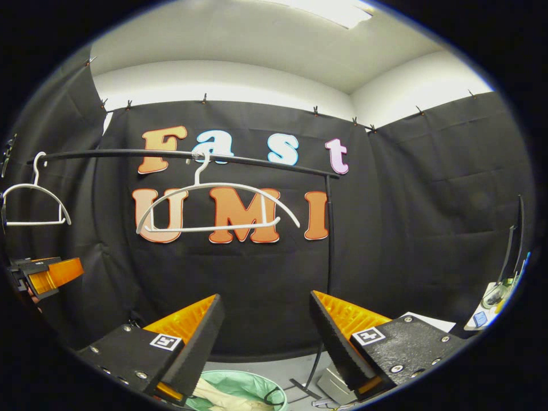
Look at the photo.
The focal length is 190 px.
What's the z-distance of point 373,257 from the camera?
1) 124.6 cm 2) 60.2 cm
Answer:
1
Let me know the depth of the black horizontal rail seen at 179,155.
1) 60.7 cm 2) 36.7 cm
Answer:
2
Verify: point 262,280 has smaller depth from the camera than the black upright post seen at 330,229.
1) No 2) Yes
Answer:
1
